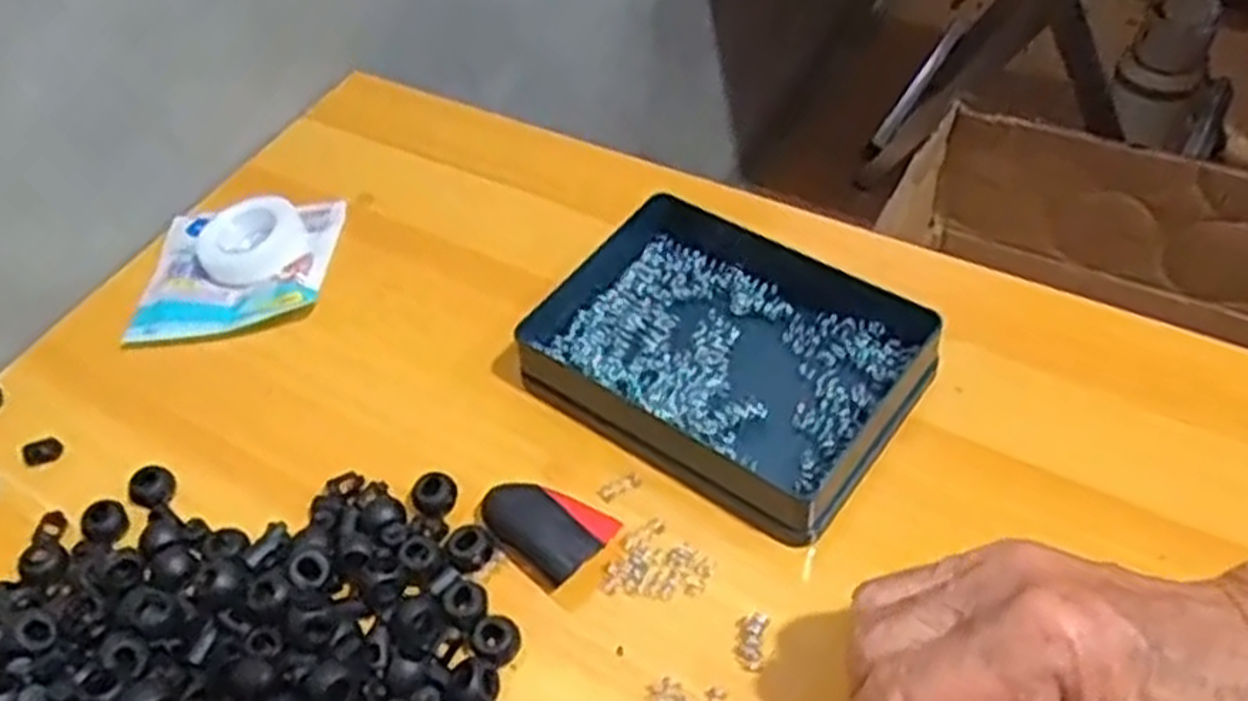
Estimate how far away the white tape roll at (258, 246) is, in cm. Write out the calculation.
Opposite edges: (199, 264), (302, 219)
Physical span ≈ 5.7 cm
Apparent span = √((302 - 199)² + (264 - 219)²) = 112 px
Focal length ≈ 1010 px
Distance from the camera = focal length · physical span / apparent span = 1010 · 5.7 / 112 = 51.4 cm
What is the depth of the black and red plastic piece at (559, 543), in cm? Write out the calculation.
Opposite edges: (493, 486), (583, 566)
Physical span ≈ 4.6 cm
Apparent span = √((583 - 493)² + (566 - 486)²) = 120 px
Distance from the camera = focal length · physical span / apparent span = 1010 · 4.6 / 120 = 38.7 cm
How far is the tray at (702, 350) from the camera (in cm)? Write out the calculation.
Opposite edges: (577, 266), (884, 449)
Physical span ≈ 15.2 cm
Apparent span = √((884 - 577)² + (449 - 266)²) = 357 px
Distance from the camera = focal length · physical span / apparent span = 1010 · 15.2 / 357 = 43.0 cm
